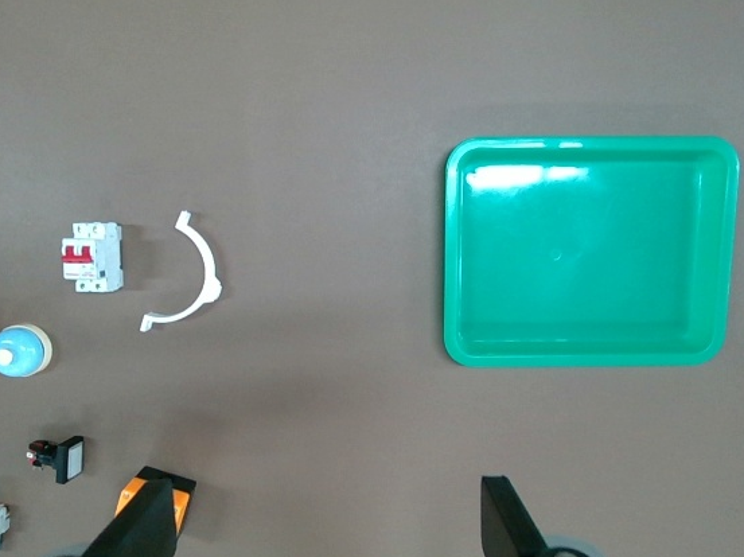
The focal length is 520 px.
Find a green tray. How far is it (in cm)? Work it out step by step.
Location: (591, 242)
Opposite edges: (445, 250), (731, 250)
Apparent size = 731 − 445 = 286 px
Real size ≈ 32.9 cm
Depth = focal length × real size ÷ apparent size = 520 × 32.9 ÷ 286 = 59.8 cm
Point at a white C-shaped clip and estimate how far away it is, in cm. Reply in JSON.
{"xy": [211, 289], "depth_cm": 61.2}
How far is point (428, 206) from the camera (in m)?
0.615
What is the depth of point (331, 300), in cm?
63.1
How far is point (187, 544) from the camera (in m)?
0.676
